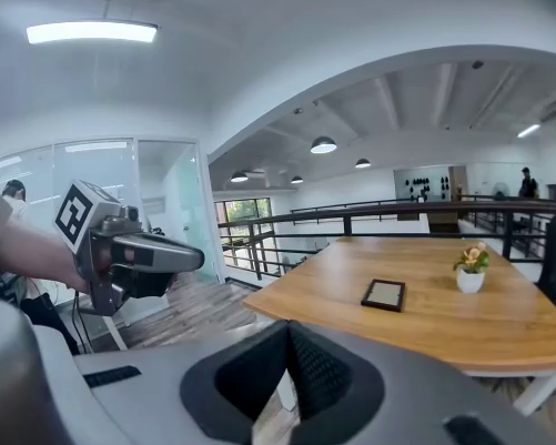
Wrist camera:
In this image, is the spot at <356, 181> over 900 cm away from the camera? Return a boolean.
false

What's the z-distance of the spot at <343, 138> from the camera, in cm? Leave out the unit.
494.6

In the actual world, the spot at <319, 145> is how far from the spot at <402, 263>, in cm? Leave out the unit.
289.3

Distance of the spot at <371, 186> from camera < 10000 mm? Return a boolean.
true

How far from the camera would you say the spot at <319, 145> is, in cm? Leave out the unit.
299.4

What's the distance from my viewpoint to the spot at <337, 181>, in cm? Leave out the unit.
629.2

